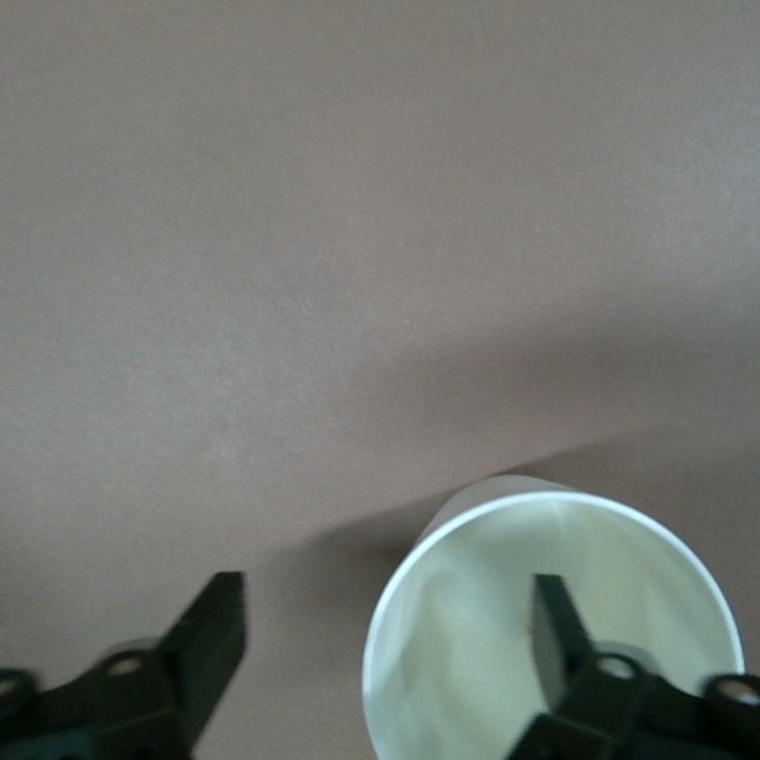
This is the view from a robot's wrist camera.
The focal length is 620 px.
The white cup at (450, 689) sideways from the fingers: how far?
For the white cup at (450, 689): 1.7 cm to the right.
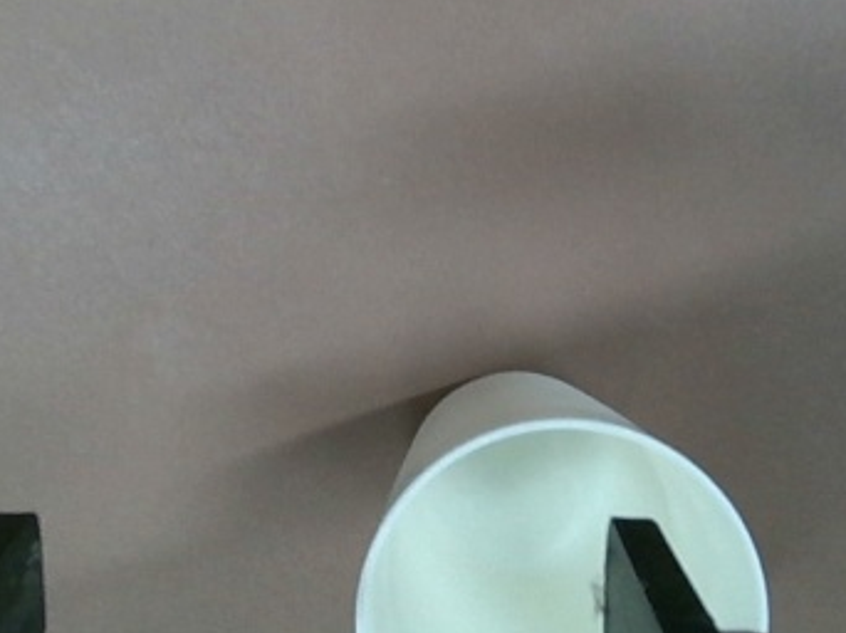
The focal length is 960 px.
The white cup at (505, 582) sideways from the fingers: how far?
For the white cup at (505, 582): 4.2 cm to the right.
